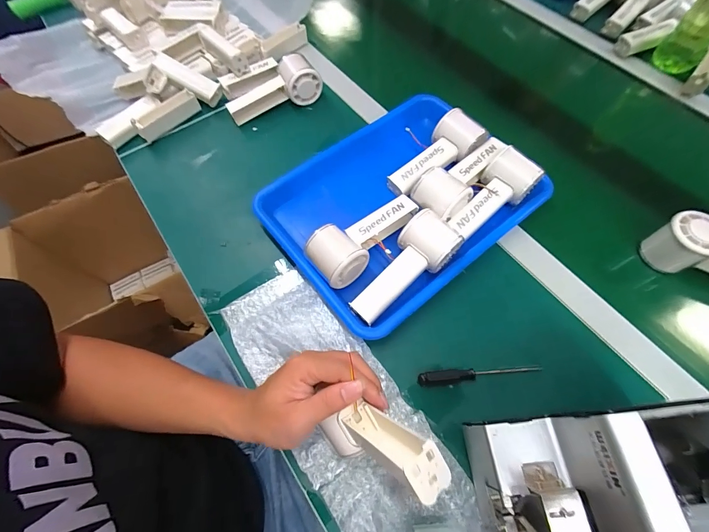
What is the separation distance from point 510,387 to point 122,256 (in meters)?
1.172

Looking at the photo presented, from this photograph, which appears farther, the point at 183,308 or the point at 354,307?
the point at 183,308

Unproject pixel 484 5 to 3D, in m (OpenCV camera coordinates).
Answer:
(0.293, -0.587, 0.740)

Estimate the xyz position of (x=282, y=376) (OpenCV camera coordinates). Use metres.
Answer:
(-0.063, 0.096, 0.288)

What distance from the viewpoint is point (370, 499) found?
31.1cm

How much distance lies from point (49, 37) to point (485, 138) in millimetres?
839

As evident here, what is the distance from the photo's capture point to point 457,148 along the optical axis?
1.475ft

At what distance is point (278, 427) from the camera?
0.903ft

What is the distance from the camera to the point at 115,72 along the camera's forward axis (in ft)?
1.920

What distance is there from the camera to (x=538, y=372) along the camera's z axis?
0.359m

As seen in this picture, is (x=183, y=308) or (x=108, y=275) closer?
(x=183, y=308)

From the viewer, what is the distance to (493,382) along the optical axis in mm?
355

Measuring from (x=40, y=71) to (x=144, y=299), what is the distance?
1.494 ft

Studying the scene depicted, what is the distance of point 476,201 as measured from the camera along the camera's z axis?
16.45 inches

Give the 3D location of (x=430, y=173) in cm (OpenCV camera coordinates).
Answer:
(9.6, -11.7, 41.3)

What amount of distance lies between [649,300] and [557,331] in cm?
18.7

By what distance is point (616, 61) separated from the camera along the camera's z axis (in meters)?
0.588

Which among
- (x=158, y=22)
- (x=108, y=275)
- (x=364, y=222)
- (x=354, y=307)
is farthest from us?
(x=108, y=275)

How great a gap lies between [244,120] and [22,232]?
73.0 cm

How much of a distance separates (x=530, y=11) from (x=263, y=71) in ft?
1.804

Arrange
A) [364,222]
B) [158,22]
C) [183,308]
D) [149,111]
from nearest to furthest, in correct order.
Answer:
[364,222] → [149,111] → [158,22] → [183,308]

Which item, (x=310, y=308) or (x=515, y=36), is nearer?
(x=310, y=308)

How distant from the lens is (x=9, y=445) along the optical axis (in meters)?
0.200
